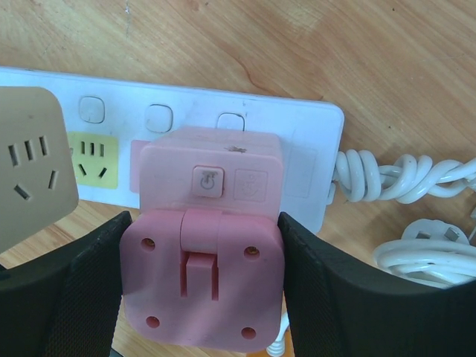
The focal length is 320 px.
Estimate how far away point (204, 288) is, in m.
0.122
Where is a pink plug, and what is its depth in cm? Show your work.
Location: (201, 252)
Endpoints: (124, 233), (282, 243)
Apparent size = sqrt((282 - 124)**2 + (243 - 233)**2) = 158 px
Real size ~ 5.9 cm
Depth = focal length * real size / apparent size = 320 * 5.9 / 158 = 11.9 cm
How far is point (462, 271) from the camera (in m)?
0.168
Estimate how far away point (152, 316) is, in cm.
13.0
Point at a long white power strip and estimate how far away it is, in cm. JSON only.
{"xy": [129, 111], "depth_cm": 18.7}
